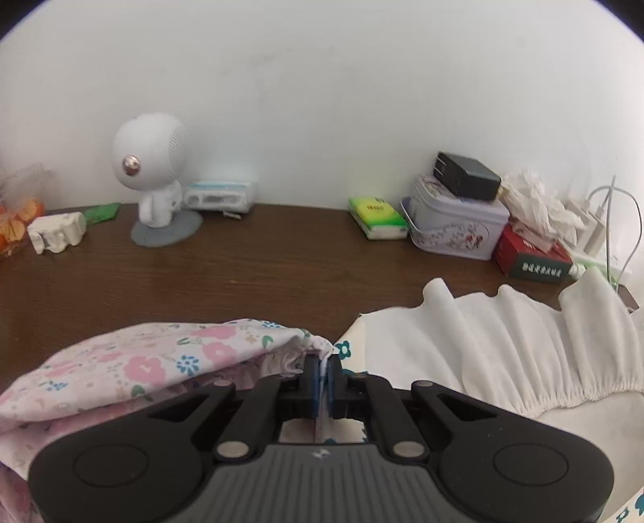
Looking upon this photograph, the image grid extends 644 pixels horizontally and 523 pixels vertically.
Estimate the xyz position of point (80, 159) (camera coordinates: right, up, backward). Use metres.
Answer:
(-0.347, 0.189, -0.292)

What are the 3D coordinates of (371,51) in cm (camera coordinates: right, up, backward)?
(4.7, 24.2, -23.1)

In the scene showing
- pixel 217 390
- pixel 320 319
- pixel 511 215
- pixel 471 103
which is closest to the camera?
pixel 217 390

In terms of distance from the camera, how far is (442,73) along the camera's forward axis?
0.238m

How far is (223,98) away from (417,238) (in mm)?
261

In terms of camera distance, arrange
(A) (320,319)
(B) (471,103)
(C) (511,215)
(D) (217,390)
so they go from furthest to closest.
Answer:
(C) (511,215) → (B) (471,103) → (A) (320,319) → (D) (217,390)

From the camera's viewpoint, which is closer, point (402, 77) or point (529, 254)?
point (402, 77)

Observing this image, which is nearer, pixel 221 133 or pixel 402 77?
pixel 402 77

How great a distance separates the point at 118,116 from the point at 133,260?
0.653 feet

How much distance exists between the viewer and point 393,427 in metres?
0.068

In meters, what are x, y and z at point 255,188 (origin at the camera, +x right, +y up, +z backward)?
(-0.083, 0.123, -0.341)

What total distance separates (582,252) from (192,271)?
48.6 centimetres

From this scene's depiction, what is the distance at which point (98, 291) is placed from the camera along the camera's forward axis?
22.2cm

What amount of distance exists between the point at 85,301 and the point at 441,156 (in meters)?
0.388

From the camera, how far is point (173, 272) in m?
0.250

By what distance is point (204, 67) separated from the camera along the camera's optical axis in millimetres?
239

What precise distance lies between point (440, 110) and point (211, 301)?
0.301 m

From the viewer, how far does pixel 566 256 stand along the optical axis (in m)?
0.286

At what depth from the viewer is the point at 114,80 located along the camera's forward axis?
0.749 ft

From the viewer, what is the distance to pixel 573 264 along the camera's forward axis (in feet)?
0.974

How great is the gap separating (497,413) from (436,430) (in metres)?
0.019

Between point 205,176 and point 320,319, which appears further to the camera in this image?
point 205,176

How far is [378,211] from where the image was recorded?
1.058ft
